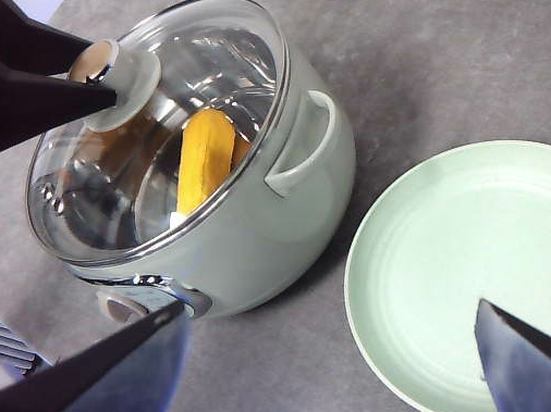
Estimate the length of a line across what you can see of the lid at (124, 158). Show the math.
True size ≈ 23.5 cm
Endpoints: (51, 250), (251, 2)
Apparent size = √((251 - 51)² + (250 - 2)²) = 319 px
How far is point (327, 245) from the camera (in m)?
0.422
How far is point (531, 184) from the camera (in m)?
0.356
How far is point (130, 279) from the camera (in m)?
0.335
